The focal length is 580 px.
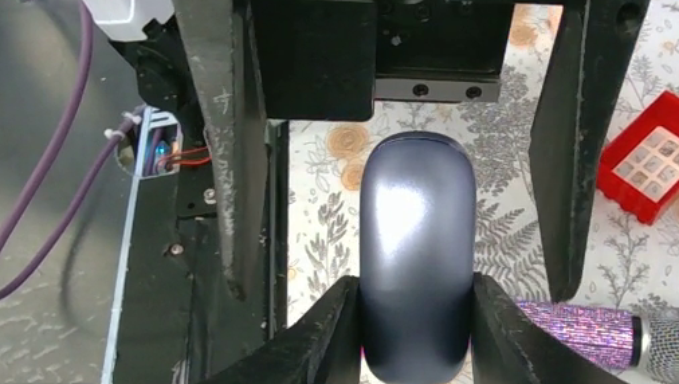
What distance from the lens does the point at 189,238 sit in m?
0.51

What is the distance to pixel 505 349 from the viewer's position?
0.09 metres

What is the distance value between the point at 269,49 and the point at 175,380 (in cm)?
33.4

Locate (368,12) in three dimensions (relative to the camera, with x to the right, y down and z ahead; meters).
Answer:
(0.010, -0.056, 0.184)

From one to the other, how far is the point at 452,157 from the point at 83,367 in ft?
1.45

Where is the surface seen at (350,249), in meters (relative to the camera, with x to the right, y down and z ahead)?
(0.011, 0.047, 0.480)

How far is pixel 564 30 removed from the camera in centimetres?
16.5

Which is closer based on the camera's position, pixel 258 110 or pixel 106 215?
pixel 258 110

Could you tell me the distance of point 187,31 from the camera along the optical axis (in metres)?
0.16

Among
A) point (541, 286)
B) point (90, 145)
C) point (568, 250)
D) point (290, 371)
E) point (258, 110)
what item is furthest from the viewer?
point (90, 145)

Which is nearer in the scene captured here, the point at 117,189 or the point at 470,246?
the point at 470,246

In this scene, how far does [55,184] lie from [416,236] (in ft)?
1.77

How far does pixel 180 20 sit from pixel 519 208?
0.36m

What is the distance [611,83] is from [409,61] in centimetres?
7.7

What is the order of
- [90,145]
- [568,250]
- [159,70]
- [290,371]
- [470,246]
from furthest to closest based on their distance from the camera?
1. [90,145]
2. [159,70]
3. [568,250]
4. [470,246]
5. [290,371]

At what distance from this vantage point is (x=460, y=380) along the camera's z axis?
40.5 cm

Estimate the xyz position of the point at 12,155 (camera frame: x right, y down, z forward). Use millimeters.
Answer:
(-317, -35, 616)

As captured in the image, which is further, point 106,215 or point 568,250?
point 106,215

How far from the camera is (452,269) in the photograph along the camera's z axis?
0.12m

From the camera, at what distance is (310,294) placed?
0.47 m

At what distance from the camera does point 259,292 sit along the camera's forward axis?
1.572ft

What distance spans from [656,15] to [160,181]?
0.50m

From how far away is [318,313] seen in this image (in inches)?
4.52
